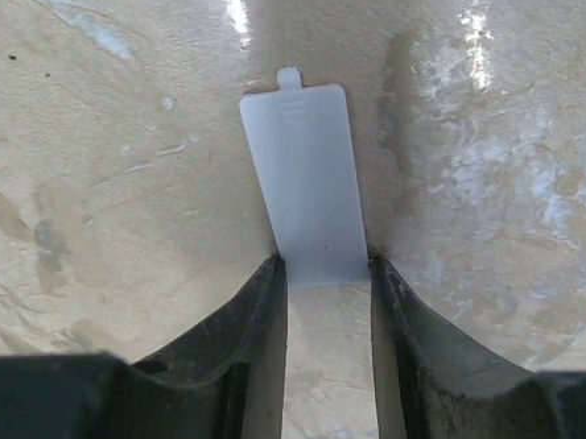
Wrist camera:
The camera sees pixel (33, 74) at a depth of 12.0 centimetres.
Of pixel (264, 144) and pixel (256, 307), the more distant from the viewpoint is pixel (264, 144).
From the camera's viewpoint, the closer of pixel (543, 346) and pixel (424, 201) is pixel (424, 201).
From the viewpoint of this photo, pixel (73, 87) is 12.1 centimetres away.
Relative to the camera, pixel (288, 433) sits at a depth of 21.4 centimetres.
As the crow flies, pixel (288, 433) to pixel (543, 346) is 10.7 centimetres.
